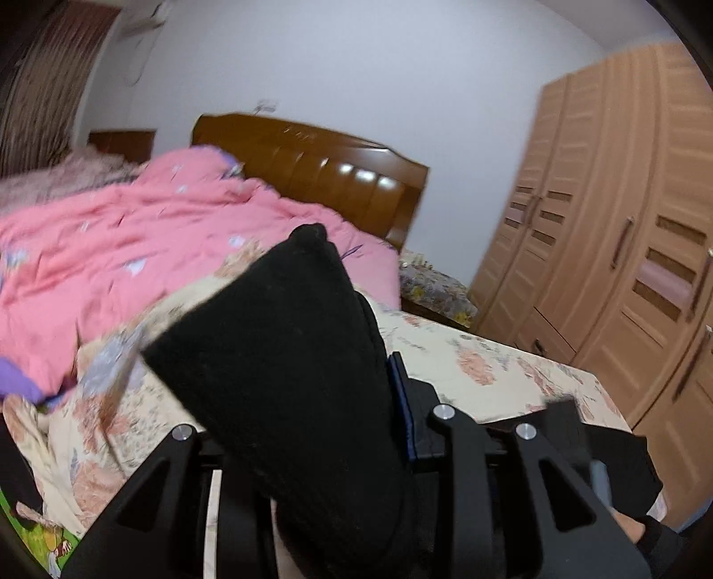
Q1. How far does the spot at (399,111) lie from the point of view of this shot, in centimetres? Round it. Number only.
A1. 155

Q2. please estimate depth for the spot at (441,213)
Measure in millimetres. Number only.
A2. 1787

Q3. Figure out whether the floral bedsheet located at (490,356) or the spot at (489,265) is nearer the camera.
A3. floral bedsheet located at (490,356)

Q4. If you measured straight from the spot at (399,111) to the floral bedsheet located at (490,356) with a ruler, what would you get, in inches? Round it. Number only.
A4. 67

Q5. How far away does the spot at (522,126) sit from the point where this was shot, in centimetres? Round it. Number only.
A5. 145

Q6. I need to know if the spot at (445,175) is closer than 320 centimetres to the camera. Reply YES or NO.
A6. YES

